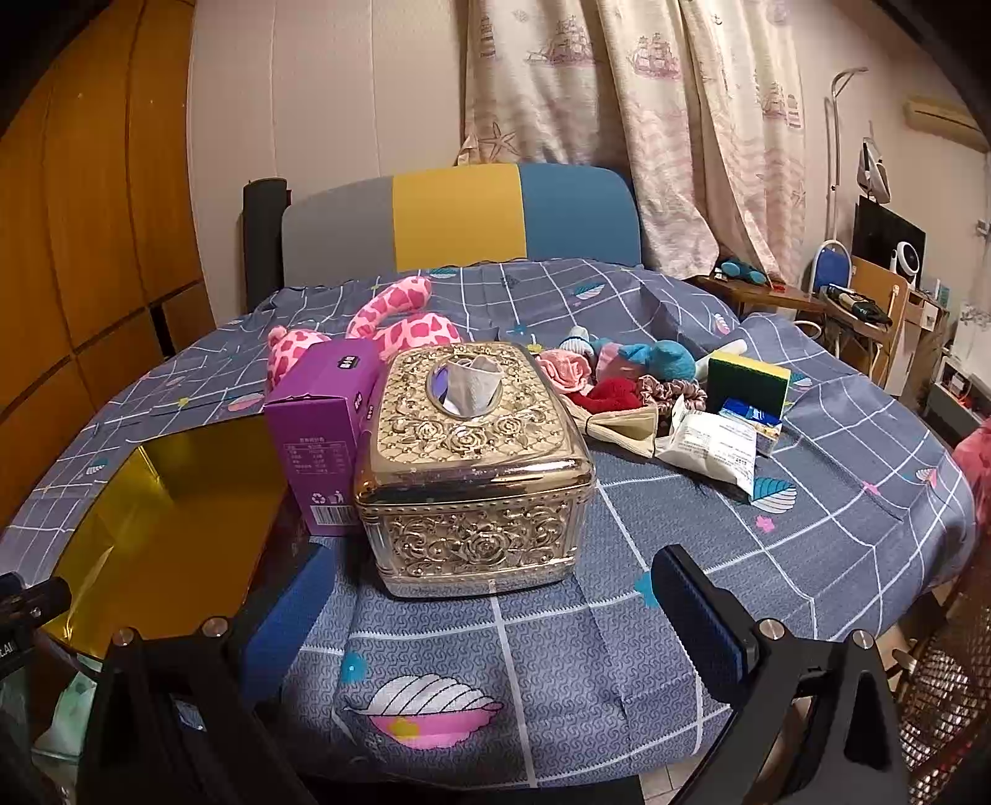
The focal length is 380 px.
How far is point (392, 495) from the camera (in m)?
0.169
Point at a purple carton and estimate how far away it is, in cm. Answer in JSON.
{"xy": [318, 406], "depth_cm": 20.8}
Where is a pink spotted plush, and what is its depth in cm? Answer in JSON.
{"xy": [407, 295], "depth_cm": 37.8}
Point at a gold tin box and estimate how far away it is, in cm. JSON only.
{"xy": [466, 507], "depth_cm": 17.3}
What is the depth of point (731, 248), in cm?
98.8
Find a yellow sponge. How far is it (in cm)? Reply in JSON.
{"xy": [759, 384], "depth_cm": 34.4}
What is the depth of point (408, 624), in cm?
20.3
